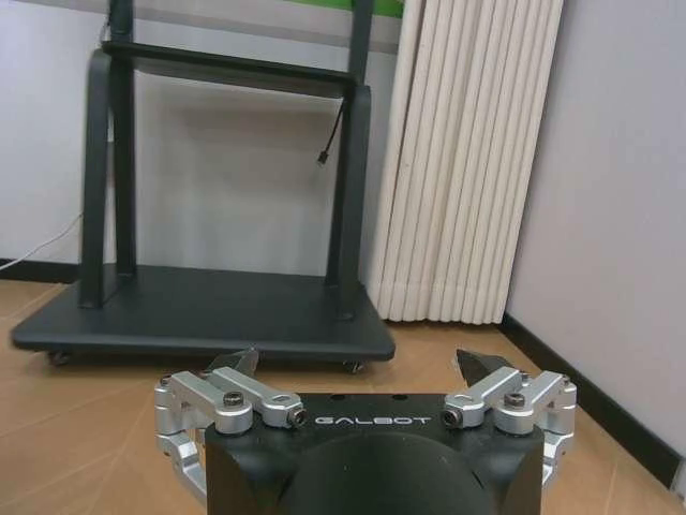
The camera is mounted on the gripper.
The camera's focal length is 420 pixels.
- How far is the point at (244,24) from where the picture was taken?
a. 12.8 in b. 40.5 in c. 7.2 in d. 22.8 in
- b
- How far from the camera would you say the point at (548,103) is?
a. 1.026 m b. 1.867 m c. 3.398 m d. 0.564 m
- a
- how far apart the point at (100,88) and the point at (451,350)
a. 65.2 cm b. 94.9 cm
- b
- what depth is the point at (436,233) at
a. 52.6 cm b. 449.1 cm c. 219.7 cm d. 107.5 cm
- d
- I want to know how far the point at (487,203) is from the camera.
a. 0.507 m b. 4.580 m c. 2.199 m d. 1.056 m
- d
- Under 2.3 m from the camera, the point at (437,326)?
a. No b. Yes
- b
